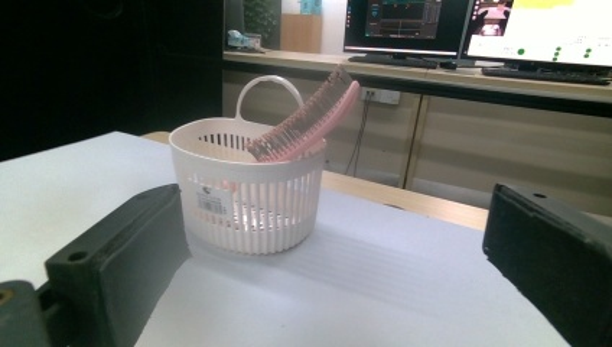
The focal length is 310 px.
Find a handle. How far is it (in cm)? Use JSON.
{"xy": [266, 78], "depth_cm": 33.5}
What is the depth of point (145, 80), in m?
1.46
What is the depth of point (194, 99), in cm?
143.9
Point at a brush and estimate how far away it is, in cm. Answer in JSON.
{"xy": [279, 146], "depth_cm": 27.3}
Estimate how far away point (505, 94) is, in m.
0.93
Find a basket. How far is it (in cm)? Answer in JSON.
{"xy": [248, 201], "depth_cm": 27.1}
